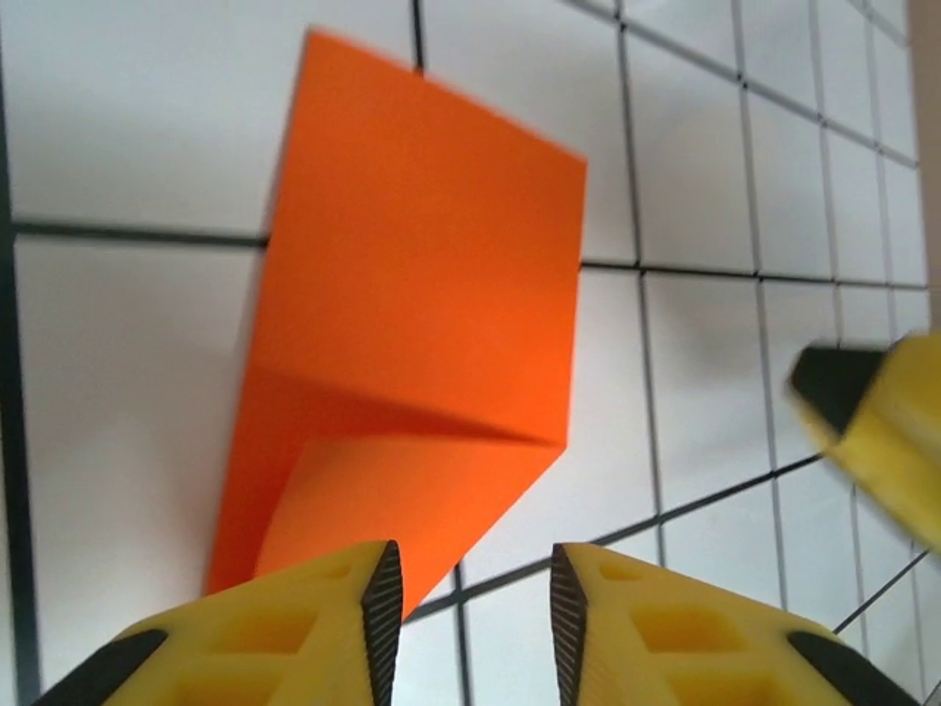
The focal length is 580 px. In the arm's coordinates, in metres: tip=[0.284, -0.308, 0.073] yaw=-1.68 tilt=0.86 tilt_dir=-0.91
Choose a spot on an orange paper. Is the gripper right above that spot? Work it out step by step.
Orange paper: at (403, 411)
Going straight down, the gripper lands at: (309, 515)
Error right in the image ≈ 0.026 m
Error up in the image ≈ 0.025 m
Image right, in the arm's axes = (cos(yaw), sin(yaw)) = (cos(-1.68), sin(-1.68)) = (-0.109, -0.994)
Image up, in the arm's axes = (-sin(yaw), cos(yaw)) = (0.994, -0.109)
Move = error right × image right + error up × image up = 0.026 × (-0.109, -0.994) + 0.025 × (0.994, -0.109) = (0.022, -0.029) m
Target = tip + move = (0.284, -0.308) + (0.022, -0.029) = (0.306, -0.337) m
Length of the move = √(0.022² + (-0.029)²) = 0.036 m
Lined up (within 0.02 m)? 0.036 ≥ 0.02, so no
